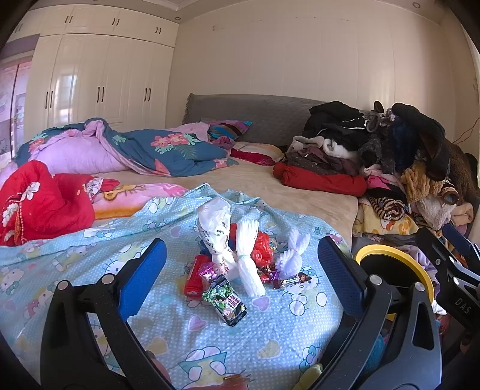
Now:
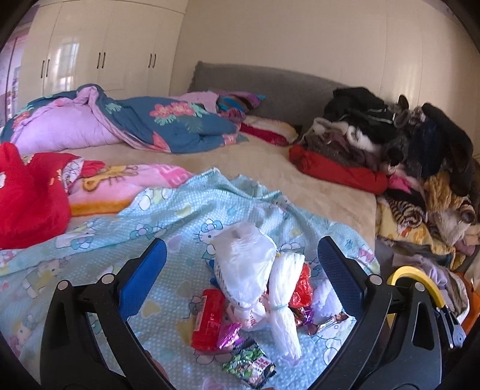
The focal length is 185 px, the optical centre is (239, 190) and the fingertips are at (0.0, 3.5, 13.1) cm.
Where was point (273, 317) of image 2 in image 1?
[239, 263]
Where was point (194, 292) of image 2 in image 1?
[189, 260]
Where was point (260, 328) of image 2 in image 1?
[234, 278]
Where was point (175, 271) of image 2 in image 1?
[175, 248]
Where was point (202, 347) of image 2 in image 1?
[192, 292]
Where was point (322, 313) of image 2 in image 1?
[286, 272]
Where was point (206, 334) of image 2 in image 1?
[194, 281]
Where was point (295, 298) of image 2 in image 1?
[257, 255]
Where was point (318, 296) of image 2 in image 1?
[279, 258]
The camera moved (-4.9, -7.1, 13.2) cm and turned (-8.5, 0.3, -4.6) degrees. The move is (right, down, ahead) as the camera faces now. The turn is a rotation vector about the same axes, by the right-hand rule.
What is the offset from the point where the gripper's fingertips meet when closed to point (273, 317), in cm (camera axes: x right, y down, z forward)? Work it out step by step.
In image 1: (239, 263)
Lens distortion: too large to triangulate
Estimated depth ≈ 17.7 cm
Right of the camera ≈ 4.0 cm
Down from the camera ≈ 14.8 cm
Offset = (right, down, depth) - fingertips = (4.0, 14.8, 17.7) - (0.0, 3.5, 13.1) = (4.0, 11.3, 4.6) cm
If I closed now, would that point be between the fingertips? no
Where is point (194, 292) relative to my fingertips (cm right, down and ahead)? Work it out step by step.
In image 1: (189, 260)
Lens distortion: too large to triangulate
Estimated depth ≈ 24.3 cm
Right of the camera ≈ -6.9 cm
Down from the camera ≈ 15.5 cm
Offset = (right, down, depth) - fingertips = (-6.9, 15.5, 24.3) - (0.0, 3.5, 13.1) = (-6.9, 12.0, 11.2) cm
If I closed now, would that point be between the fingertips? no
